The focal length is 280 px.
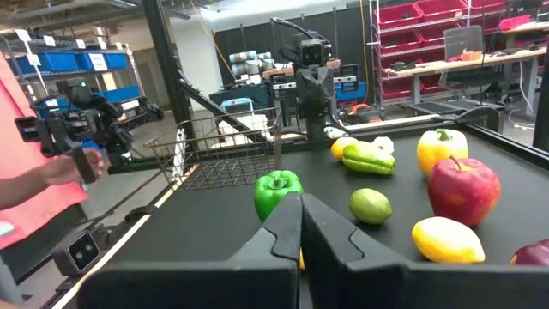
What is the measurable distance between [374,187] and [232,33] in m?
4.261

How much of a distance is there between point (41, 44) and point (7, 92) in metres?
1.412

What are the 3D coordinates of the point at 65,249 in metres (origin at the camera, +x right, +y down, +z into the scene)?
(-0.289, 0.128, 0.377)

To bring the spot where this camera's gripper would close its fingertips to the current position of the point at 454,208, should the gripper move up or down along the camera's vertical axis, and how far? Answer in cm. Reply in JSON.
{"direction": "down", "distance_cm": 4.5}

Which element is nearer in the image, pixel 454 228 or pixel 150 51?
pixel 454 228

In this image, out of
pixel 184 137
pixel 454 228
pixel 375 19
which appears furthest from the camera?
pixel 375 19

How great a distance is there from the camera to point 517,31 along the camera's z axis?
3.353 metres

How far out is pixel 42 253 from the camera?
2.159 m

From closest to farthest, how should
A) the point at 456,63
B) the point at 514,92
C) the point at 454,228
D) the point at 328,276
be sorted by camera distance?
the point at 328,276, the point at 454,228, the point at 456,63, the point at 514,92

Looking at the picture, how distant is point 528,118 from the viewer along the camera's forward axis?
3.109m

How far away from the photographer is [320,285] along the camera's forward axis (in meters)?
0.077

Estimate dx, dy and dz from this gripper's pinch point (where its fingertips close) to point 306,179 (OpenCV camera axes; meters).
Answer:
(0.052, 0.031, 0.463)

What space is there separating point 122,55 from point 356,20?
11.352 ft

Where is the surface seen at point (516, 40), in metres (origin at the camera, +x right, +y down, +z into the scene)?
(3.039, -1.455, 3.474)

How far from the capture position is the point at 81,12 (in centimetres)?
405.5

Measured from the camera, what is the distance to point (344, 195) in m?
0.488

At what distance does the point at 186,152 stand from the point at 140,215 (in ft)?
0.834

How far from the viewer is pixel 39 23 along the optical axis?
3876mm

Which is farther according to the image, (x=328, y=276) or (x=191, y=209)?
(x=191, y=209)

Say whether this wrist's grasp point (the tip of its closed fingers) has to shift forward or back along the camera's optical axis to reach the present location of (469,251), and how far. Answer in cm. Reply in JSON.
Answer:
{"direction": "forward", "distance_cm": 16.3}

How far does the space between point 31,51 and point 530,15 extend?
19.281 ft

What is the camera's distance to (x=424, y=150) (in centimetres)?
47.2

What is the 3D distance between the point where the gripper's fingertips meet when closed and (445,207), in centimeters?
31.2

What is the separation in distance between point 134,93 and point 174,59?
3813mm

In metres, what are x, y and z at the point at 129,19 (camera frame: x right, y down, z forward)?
(-2.296, -2.130, 4.283)

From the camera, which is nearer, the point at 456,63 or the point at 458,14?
the point at 456,63

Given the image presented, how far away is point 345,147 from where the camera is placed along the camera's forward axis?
1.882ft
